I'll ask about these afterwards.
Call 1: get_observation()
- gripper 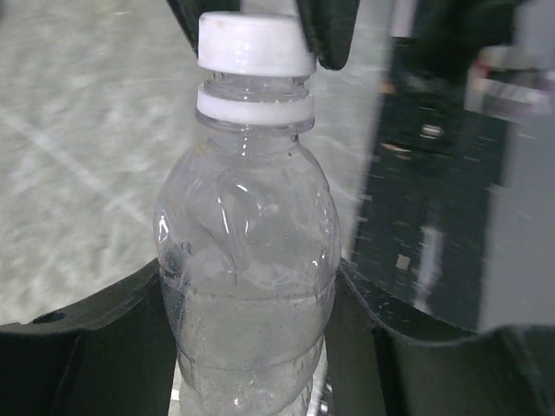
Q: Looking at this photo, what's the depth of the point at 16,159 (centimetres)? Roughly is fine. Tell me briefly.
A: About 34cm.
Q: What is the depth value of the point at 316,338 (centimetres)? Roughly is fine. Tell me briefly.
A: Close to 11cm.
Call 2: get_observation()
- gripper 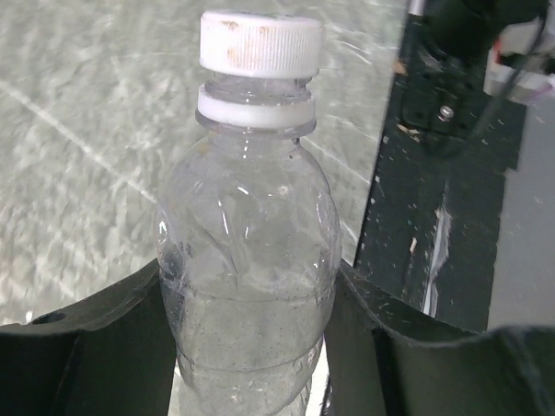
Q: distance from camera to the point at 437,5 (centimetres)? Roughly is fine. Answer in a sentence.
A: It's roughly 32cm from the lens.
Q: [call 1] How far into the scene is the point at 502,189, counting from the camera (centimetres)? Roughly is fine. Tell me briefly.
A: About 33cm.
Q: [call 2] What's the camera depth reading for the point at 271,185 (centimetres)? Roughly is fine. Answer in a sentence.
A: It's roughly 9cm from the lens.
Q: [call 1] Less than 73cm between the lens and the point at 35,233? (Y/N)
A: Y
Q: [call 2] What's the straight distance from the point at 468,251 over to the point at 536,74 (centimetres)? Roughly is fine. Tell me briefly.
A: About 19cm, straight-line.
